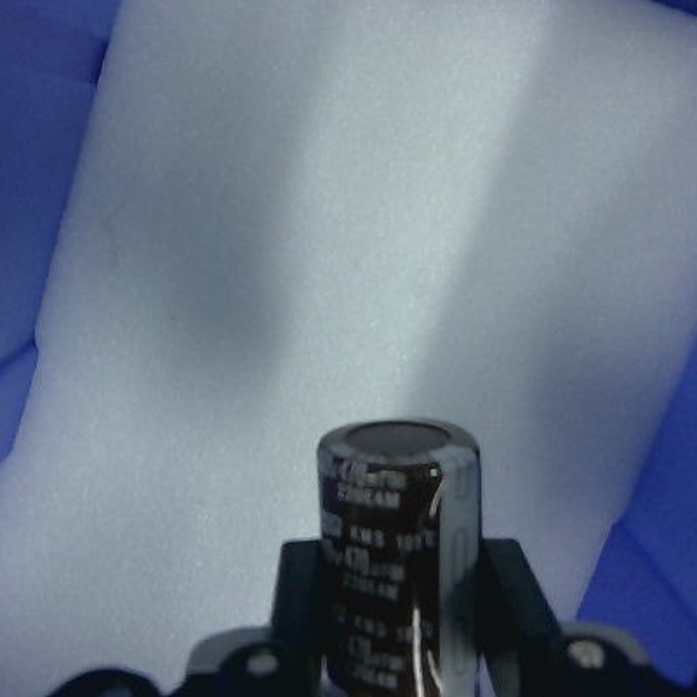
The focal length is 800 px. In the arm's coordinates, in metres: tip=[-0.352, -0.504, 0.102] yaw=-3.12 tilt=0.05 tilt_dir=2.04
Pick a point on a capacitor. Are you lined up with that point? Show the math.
Capacitor: at (398, 508)
Going straight down, the gripper lands at: (400, 588)
Gap right in the image ≈ -0.002 m
Gap up in the image ≈ 0.027 m
Image right, in the arm's axes = (cos(yaw), sin(yaw)) = (cos(-3.12), sin(-3.12)) = (-1.000, -0.022)
Image up, in the arm's axes = (-sin(yaw), cos(yaw)) = (0.022, -1.000)
Move = gap right × image right + gap up × image up = -0.002 × (-1.000, -0.022) + 0.027 × (0.022, -1.000) = (0.003, -0.027) m
Goal = tip + move = (-0.352, -0.504) + (0.003, -0.027) = (-0.349, -0.531) m
Distance to move = √(0.003² + (-0.027)²) = 0.027 m
Lined up (within 0.02 m)? 0.027 ≥ 0.02, so no
